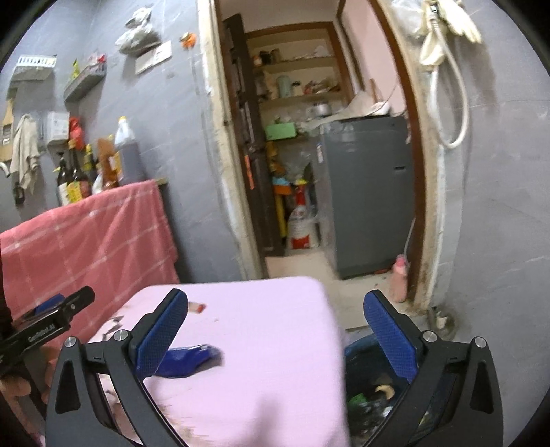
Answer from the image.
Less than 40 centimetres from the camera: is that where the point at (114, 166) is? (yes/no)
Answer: no
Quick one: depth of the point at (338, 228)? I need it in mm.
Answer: approx. 1017 millimetres
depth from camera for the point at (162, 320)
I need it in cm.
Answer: approx. 7.6 centimetres
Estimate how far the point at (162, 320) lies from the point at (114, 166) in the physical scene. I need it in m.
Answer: approx. 0.699 metres
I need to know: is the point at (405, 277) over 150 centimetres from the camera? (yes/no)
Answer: no
